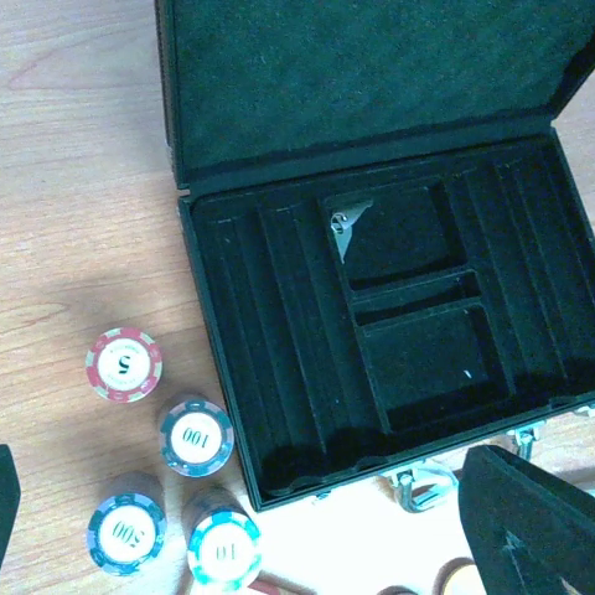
- Tell me which way, left or right, the TCP should go for the black case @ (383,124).
- right
- in gripper-cam coordinates, is the black case an up move or a down move?
- up
- How much distance separates the camera from the black case?
- 0.329 metres
